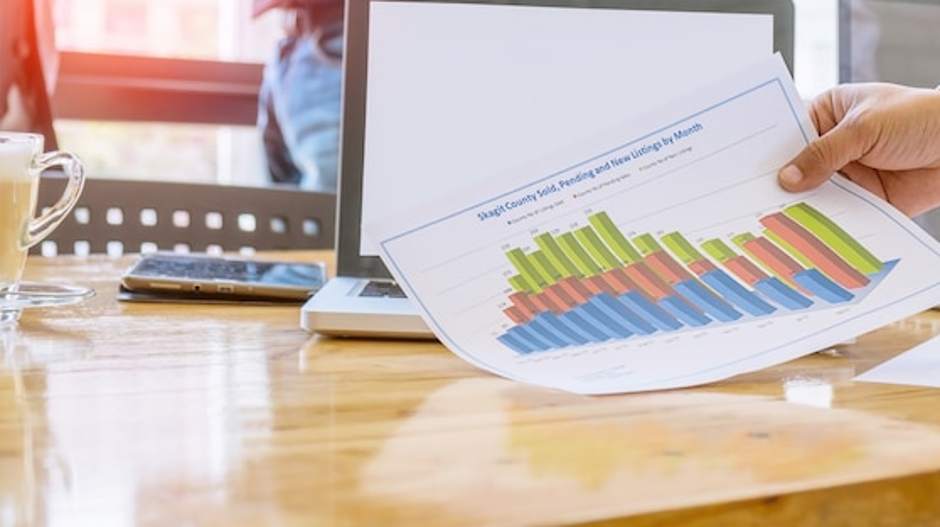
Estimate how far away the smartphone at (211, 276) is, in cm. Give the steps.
Opposite edges: (126, 271), (322, 285)
Physical size across the line of sight ≈ 15.8 cm
Size in the image = sqrt((322 - 126)^2 + (285 - 271)^2) = 196 px
Focal length ≈ 1140 px
Depth = focal length * physical size / size in the image = 1140 * 15.8 / 196 = 91.9 cm
